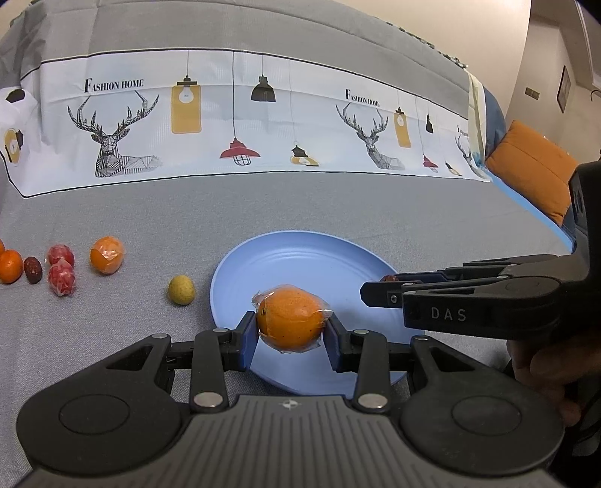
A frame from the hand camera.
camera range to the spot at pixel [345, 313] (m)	0.27
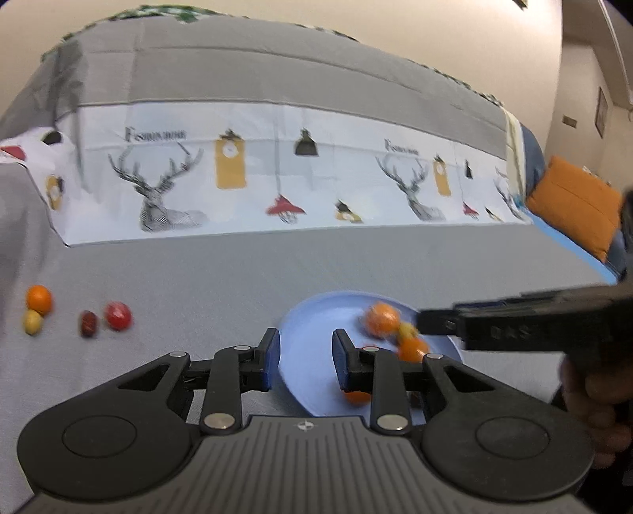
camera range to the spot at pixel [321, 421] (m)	0.06
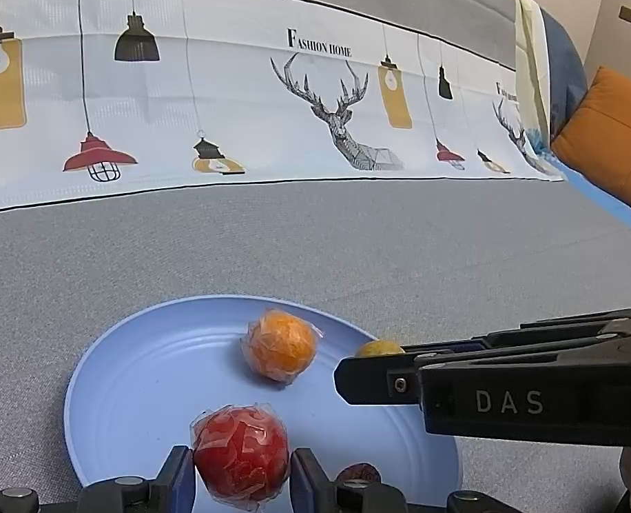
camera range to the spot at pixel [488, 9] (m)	1.06
